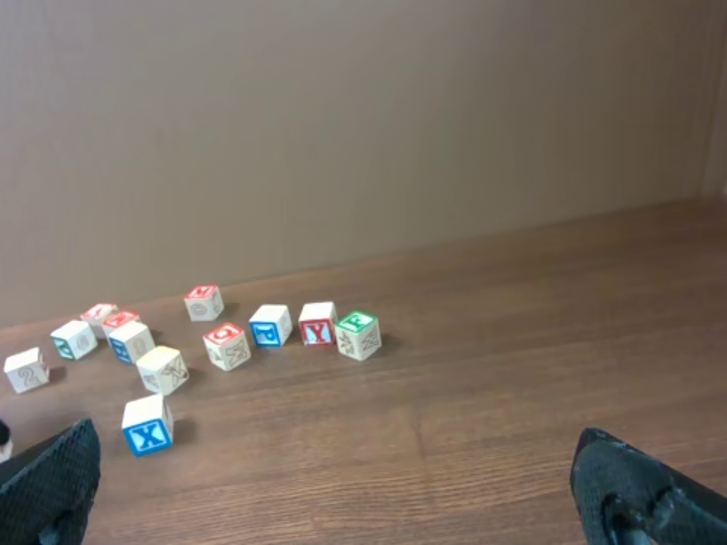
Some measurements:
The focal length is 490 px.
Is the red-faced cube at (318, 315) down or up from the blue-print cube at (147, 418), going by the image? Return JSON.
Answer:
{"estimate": "up"}
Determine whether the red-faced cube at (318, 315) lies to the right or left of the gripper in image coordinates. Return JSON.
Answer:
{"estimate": "left"}
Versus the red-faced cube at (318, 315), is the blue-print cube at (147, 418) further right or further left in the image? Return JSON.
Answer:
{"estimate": "left"}
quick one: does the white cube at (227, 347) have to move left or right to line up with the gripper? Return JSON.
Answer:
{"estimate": "right"}
